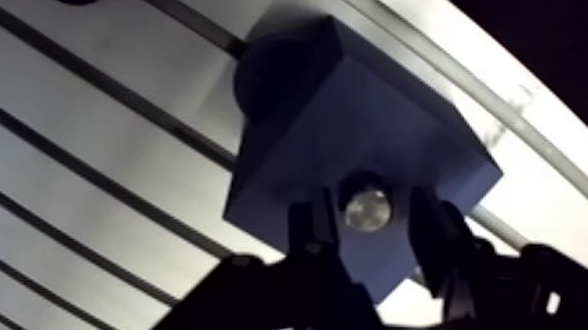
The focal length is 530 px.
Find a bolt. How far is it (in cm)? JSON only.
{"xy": [366, 209], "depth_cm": 17.8}
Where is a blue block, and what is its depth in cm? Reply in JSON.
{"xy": [352, 147], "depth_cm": 17.6}
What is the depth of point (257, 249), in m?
0.283
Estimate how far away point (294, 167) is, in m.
0.180
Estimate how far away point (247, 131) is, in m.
0.241
